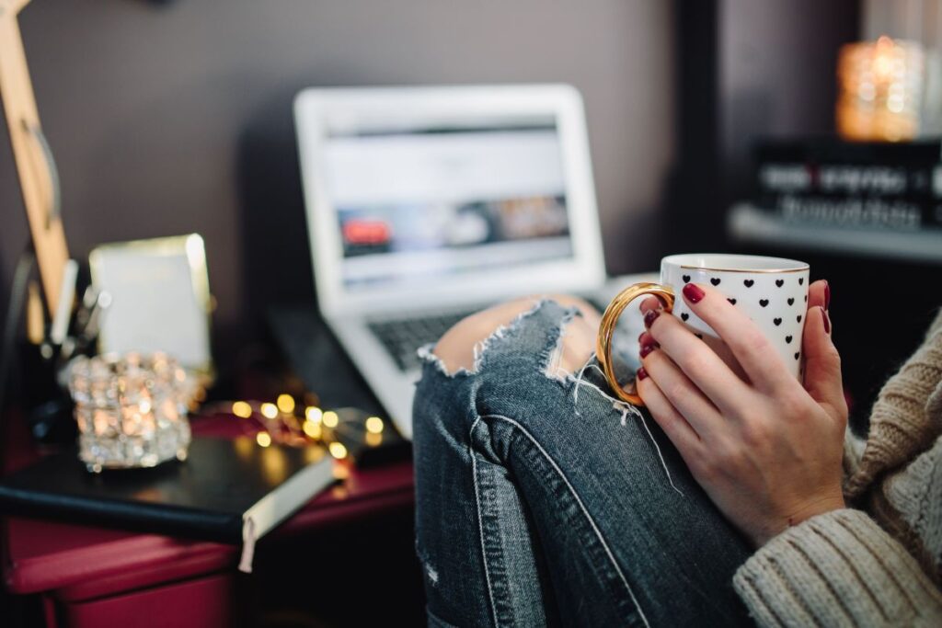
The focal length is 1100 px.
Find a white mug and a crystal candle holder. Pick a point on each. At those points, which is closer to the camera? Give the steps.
White mug: at (740, 287), depth ≈ 62.1 cm
Crystal candle holder: at (130, 410), depth ≈ 80.6 cm
Comparison: 62.1 < 80.6
Closer to the camera: white mug
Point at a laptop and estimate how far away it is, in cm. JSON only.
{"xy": [441, 211], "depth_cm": 117.5}
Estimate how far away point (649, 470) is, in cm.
64.4
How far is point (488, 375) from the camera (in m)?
0.676
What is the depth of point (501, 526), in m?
0.665
